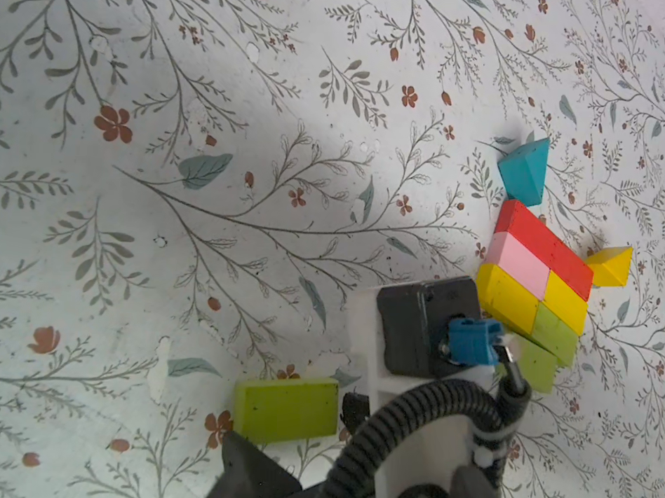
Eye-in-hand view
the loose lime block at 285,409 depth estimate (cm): 26
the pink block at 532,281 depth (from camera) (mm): 387
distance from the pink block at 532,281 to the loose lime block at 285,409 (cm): 23
